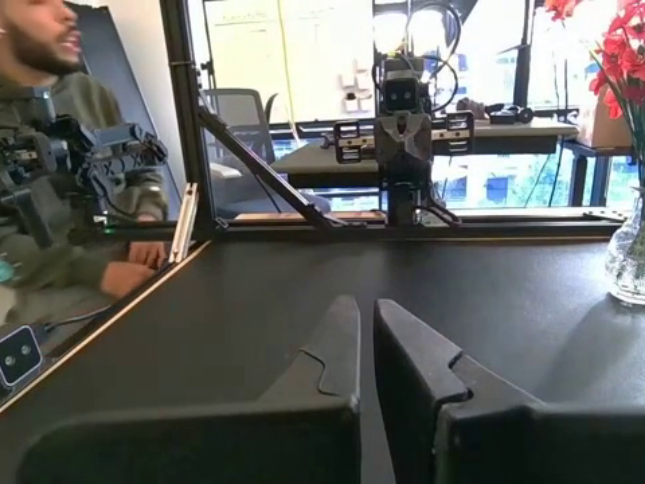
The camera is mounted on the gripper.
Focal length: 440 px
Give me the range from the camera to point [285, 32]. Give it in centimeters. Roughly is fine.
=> I'd say 310cm.
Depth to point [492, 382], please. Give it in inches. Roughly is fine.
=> I'd say 3in.
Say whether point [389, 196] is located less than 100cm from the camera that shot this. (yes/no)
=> yes
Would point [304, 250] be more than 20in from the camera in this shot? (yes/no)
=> yes
